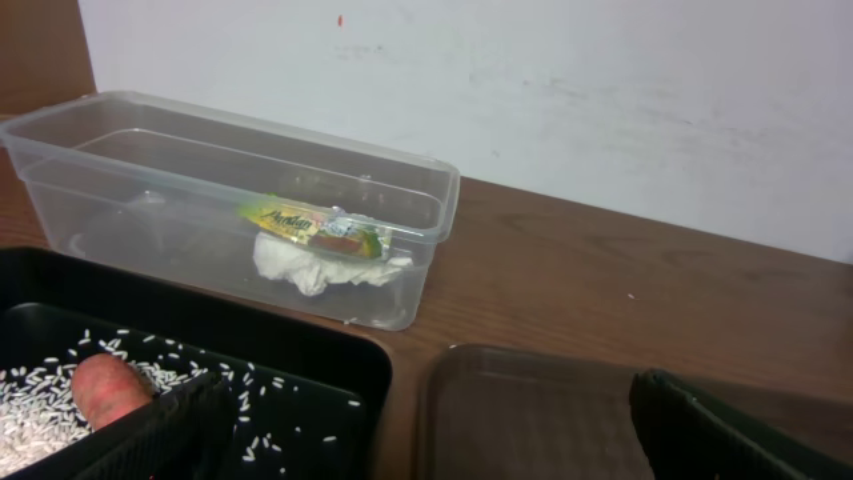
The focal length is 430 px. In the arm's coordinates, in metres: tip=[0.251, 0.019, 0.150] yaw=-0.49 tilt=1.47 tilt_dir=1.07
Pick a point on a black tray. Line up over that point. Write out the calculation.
Black tray: at (67, 295)
Going straight down, the gripper lands: below the image
Offset right in the image ≈ -0.213 m
Offset up in the image ≈ 0.156 m
Image right, in the arm's axes = (cos(yaw), sin(yaw)) = (cos(-0.49), sin(-0.49)) = (0.882, -0.471)
Image up, in the arm's axes = (-sin(yaw), cos(yaw)) = (0.471, 0.882)
Move = offset right × image right + offset up × image up = -0.213 × (0.882, -0.471) + 0.156 × (0.471, 0.882) = (-0.114, 0.238) m
Goal = tip + move = (0.251, 0.019) + (-0.114, 0.238) = (0.137, 0.257) m
Distance to move = √((-0.114)² + 0.238²) = 0.264 m
Lined up already (within 0.02 m)? 0.264 ≥ 0.02, so no
